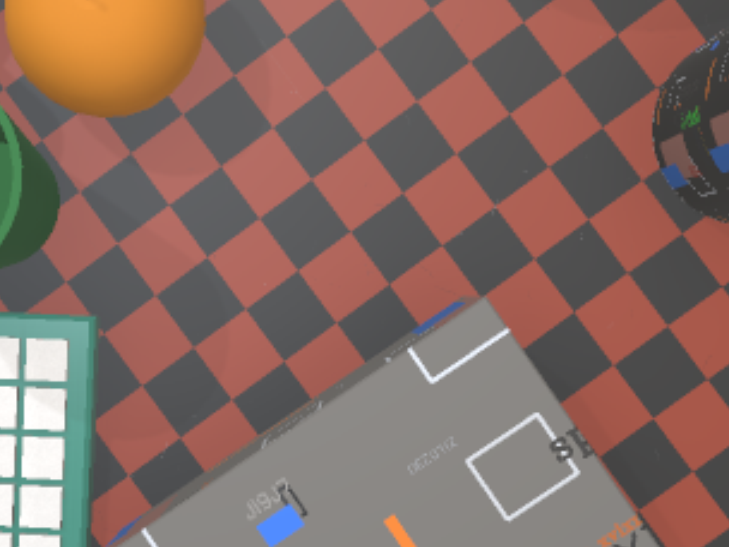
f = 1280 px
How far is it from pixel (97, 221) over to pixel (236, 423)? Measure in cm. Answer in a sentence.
The segment joining pixel (97, 221) and pixel (236, 423) has a length of 9.7 cm.
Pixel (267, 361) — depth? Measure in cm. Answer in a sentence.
The photo places pixel (267, 361) at a depth of 50.4 cm.
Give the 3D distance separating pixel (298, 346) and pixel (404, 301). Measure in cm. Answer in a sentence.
The vector from pixel (298, 346) to pixel (404, 301) has a length of 4.5 cm.
